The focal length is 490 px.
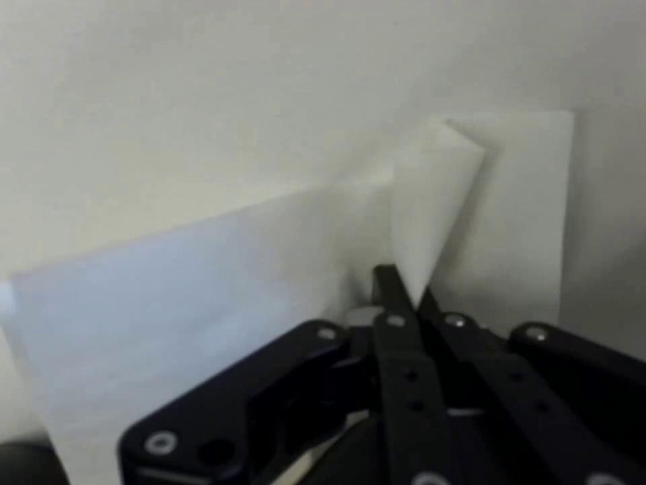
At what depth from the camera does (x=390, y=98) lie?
0.150m

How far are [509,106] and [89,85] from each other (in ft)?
0.412

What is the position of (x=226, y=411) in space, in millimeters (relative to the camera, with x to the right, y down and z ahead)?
(-18, 32, 93)

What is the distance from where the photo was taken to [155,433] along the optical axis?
87 millimetres

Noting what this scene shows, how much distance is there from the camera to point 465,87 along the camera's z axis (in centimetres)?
15.2

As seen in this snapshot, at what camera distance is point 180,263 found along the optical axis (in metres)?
0.162

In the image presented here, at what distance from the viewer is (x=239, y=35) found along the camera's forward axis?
14.0 cm

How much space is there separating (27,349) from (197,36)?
11.9cm

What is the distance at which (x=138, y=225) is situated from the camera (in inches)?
6.15

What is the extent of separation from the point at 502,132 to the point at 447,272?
0.050 meters

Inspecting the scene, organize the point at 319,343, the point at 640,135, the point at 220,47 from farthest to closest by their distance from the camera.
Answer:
the point at 640,135 > the point at 220,47 > the point at 319,343

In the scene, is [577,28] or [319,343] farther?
[577,28]

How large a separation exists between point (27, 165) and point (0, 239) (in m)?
0.027

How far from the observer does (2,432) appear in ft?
0.588

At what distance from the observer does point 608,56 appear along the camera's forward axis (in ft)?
0.501

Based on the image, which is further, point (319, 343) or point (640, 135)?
point (640, 135)

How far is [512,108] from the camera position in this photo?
15.5 cm

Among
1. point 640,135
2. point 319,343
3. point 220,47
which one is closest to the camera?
point 319,343

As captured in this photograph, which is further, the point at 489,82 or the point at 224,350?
the point at 224,350

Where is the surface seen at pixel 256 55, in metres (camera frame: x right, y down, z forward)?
(-0.019, -0.054, 0.142)

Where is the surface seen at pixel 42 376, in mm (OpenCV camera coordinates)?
(-98, 47, 168)

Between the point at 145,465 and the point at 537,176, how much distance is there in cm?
14.2

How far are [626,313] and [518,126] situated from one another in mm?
86
